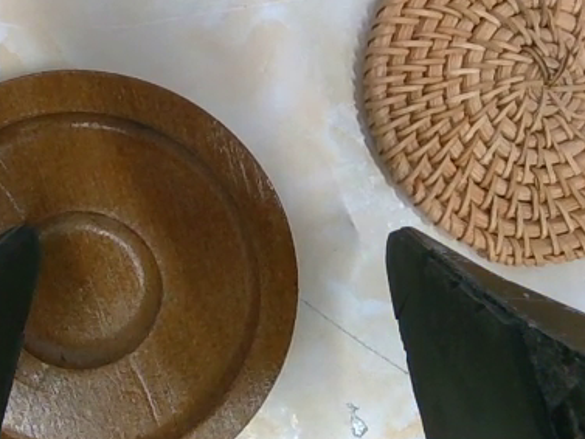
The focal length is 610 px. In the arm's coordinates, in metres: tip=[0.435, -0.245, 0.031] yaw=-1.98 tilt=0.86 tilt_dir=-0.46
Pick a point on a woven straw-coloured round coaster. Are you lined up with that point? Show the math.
Woven straw-coloured round coaster: at (529, 95)
Where the gripper would land if it went straight down: (211, 241)
Offset right in the picture ≈ 0.085 m
Offset up in the picture ≈ 0.038 m
Picture right, in the arm's axes = (cos(yaw), sin(yaw)) = (cos(-1.98), sin(-1.98)) = (-0.398, -0.917)
Picture up, in the arm's axes = (-sin(yaw), cos(yaw)) = (0.917, -0.398)
Move = offset right × picture right + offset up × picture up = 0.085 × (-0.398, -0.917) + 0.038 × (0.917, -0.398) = (0.001, -0.093) m
Goal = tip + move = (0.435, -0.245) + (0.001, -0.093) = (0.436, -0.338) m
Distance to move = √(0.001² + (-0.093)²) = 0.093 m
Lined up (within 0.02 m)? 0.093 ≥ 0.02, so no
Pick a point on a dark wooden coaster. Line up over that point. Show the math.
Dark wooden coaster: at (157, 335)
Where the gripper would land if it went straight down: (211, 241)
Offset right in the picture ≈ -0.014 m
Offset up in the picture ≈ -0.025 m
Picture right, in the arm's axes = (cos(yaw), sin(yaw)) = (cos(-1.98), sin(-1.98)) = (-0.398, -0.917)
Picture up, in the arm's axes = (-sin(yaw), cos(yaw)) = (0.917, -0.398)
Move = offset right × picture right + offset up × picture up = -0.014 × (-0.398, -0.917) + (-0.025) × (0.917, -0.398) = (-0.017, 0.023) m
Goal = tip + move = (0.435, -0.245) + (-0.017, 0.023) = (0.418, -0.222) m
Distance to move = √((-0.017)² + 0.023²) = 0.029 m
Lined up before moving (within 0.02 m)? 0.029 ≥ 0.02, so no
